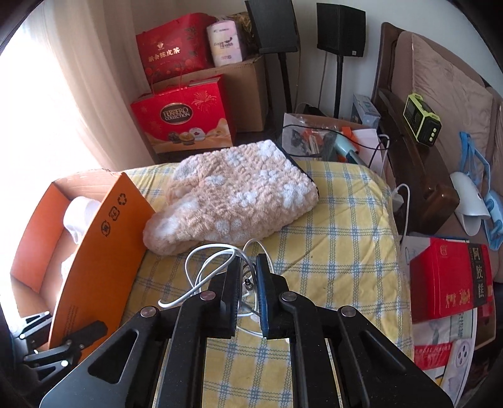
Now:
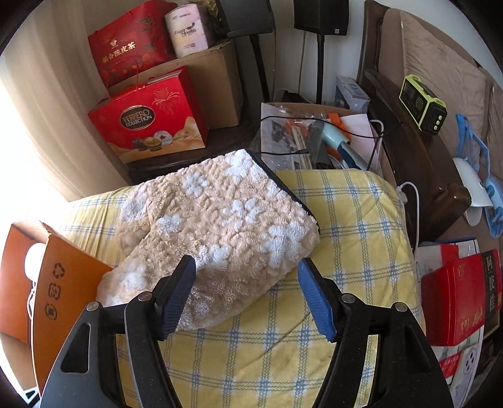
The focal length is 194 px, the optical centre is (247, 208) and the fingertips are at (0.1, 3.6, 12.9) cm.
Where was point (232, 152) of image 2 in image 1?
[262, 141]
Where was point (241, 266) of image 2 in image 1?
[265, 202]
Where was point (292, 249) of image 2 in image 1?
[298, 198]
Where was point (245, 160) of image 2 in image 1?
[271, 146]
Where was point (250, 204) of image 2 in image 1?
[272, 173]
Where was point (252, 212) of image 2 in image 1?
[273, 176]
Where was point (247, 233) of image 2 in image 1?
[270, 186]
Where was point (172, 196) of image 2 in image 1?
[217, 164]
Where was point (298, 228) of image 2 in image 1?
[303, 187]
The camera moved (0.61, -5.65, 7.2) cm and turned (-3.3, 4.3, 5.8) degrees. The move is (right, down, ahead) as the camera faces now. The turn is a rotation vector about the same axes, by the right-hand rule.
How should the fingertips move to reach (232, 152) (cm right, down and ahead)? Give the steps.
In image 1: (262, 141)
Lens distortion: too large to triangulate
Depth by eye ~ 19.7 cm
Right of the camera = (x - centre x) * depth / focal length = (232 - 247) * 19.7 / 194 = -1.5 cm
Down from the camera = (y - centre y) * depth / focal length = (152 - 208) * 19.7 / 194 = -5.7 cm
From the fingertips = (right, down, depth) - fingertips = (-1.5, -5.7, 19.7) - (0.1, 3.6, 12.9) = (-1.6, -9.3, 6.8) cm
Between the fingers? no
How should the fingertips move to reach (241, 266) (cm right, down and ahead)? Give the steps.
In image 1: (265, 202)
Lens distortion: small
Corrected for the turn = (265, 202) rotated by (3.3, -4.3, -5.8) degrees = (249, 190)
Shift in y = 190 - 266 = -76 px
Pixels from centre = 190 - 208 = -18 px
Depth = (focal length * move down - pixels from centre * move ahead) / shift = (194 * (-5.65) - (-18) * 7.2) / (-76) = (-1096.1 - (-129.6)) / (-76) = -966.5 / (-76) = 12.7 cm
Right of the camera ~ -0.4 cm
Down from the camera ~ 4.0 cm
From the fingertips = (right, down, depth) - fingertips = (-0.4, 4.0, 12.7) - (0.1, 3.6, 12.9) = (-0.5, 0.4, -0.2) cm
Between the fingers? yes
